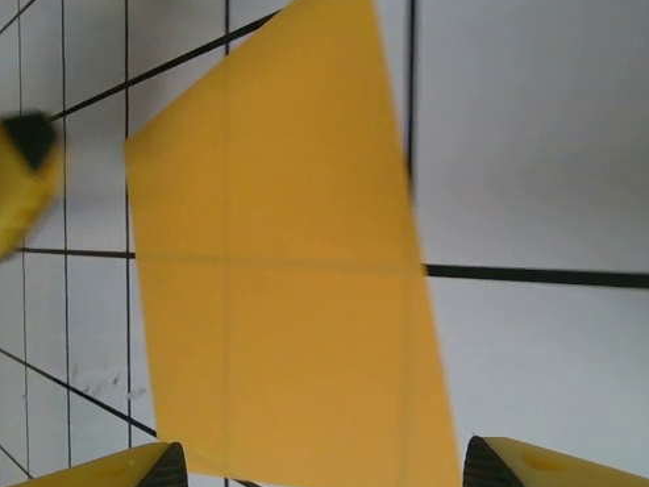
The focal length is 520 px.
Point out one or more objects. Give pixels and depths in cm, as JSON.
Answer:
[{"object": "whole sheet", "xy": [290, 309], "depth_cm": 20.8}]

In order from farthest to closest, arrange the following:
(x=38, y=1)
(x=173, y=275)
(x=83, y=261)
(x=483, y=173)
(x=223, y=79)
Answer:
(x=38, y=1) > (x=83, y=261) > (x=173, y=275) > (x=223, y=79) > (x=483, y=173)

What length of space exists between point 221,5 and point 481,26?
0.136 metres

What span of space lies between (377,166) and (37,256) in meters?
0.352

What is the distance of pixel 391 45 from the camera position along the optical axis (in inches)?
6.89

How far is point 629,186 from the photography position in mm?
126

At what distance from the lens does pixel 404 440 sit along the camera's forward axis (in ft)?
0.556

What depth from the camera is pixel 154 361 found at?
0.936 ft

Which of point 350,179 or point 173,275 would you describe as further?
point 173,275

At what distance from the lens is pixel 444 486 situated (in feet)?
0.520

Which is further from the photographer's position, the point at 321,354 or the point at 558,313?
the point at 321,354

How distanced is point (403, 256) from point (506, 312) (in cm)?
3.8

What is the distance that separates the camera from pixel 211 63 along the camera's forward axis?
247mm

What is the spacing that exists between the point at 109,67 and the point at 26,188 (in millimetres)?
146

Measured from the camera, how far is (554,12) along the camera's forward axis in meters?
0.139

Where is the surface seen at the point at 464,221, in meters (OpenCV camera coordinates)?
(0.042, -0.006, 0.156)

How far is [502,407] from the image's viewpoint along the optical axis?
0.481ft

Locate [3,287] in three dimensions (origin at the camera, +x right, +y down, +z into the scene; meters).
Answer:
(-0.310, 0.042, 0.490)
